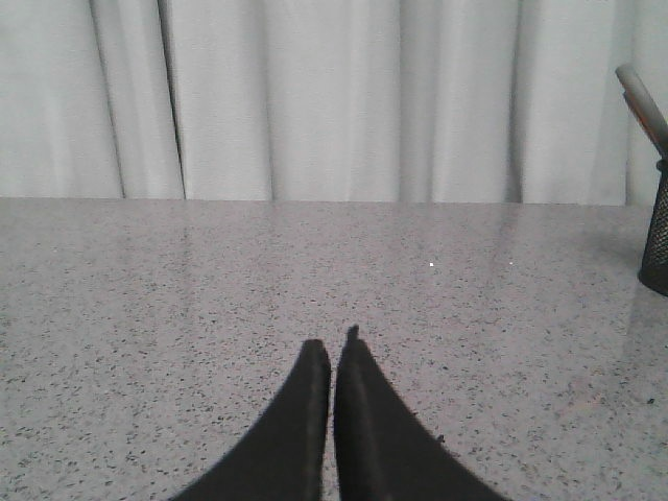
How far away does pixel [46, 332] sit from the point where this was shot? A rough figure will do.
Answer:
About 33 centimetres from the camera.
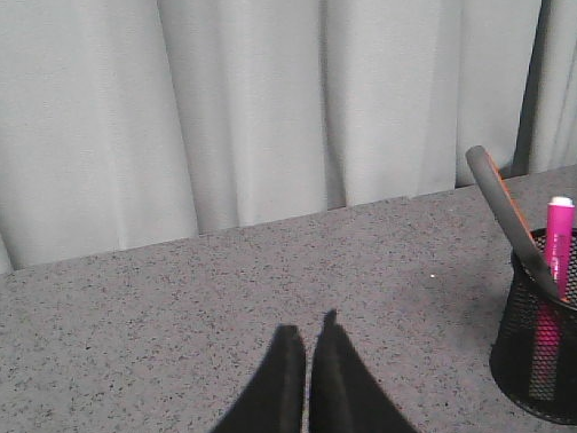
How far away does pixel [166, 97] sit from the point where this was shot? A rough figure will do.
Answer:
About 45 centimetres from the camera.
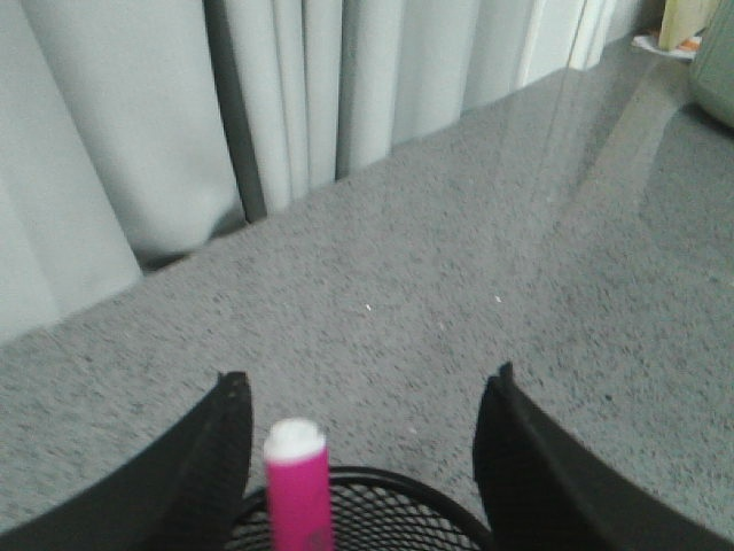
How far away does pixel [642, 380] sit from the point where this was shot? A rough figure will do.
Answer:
About 31 centimetres from the camera.
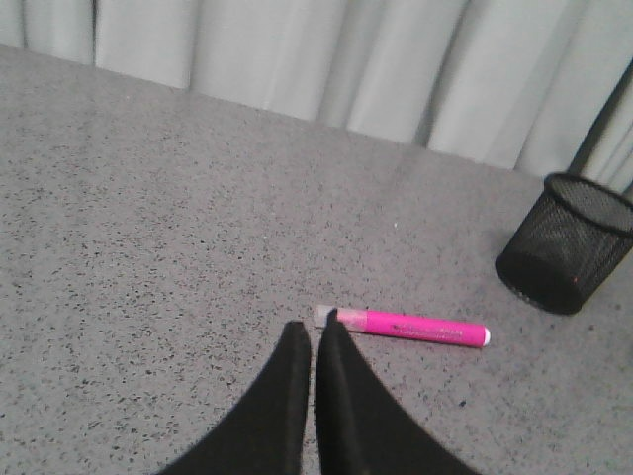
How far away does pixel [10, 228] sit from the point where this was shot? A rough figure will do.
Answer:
About 33 centimetres from the camera.
